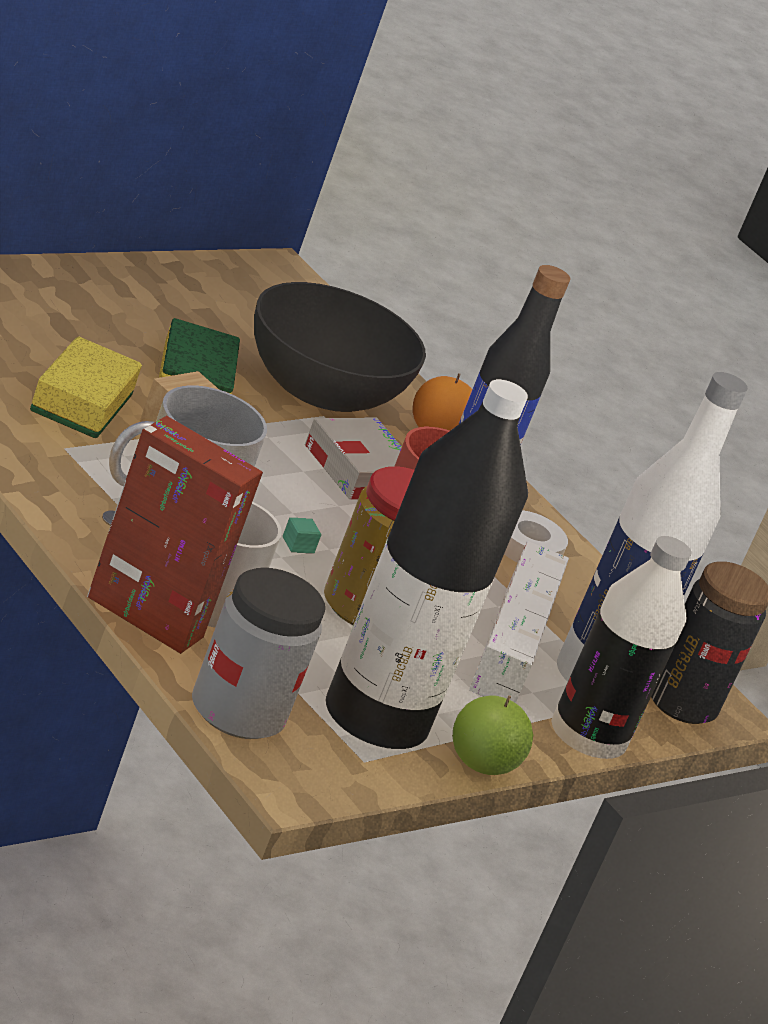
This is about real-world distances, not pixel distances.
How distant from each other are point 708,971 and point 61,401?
82.5 cm

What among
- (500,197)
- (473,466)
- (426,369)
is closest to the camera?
(473,466)

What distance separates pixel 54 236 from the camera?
8.929ft

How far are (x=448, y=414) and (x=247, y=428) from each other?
287mm

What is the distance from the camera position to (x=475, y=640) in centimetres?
239.3

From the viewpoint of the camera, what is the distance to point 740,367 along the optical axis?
4.990 metres

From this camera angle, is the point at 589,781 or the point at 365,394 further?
the point at 365,394

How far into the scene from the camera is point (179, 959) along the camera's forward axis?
3.171m

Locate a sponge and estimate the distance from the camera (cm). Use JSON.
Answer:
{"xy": [200, 353], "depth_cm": 260.6}

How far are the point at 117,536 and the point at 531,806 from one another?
39.7cm

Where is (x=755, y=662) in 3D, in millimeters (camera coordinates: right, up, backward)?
(544, -220, -4111)

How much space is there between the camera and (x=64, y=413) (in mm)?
2463

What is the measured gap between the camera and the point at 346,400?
8.536ft

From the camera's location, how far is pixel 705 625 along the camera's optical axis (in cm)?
234.1

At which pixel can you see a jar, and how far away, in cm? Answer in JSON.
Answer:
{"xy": [712, 642], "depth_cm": 234.4}

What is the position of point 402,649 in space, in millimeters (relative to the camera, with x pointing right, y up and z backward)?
(14, -106, -2169)

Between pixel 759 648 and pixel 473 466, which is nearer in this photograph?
pixel 473 466

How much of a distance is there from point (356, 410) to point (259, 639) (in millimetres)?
557

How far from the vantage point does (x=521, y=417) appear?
2.549 m
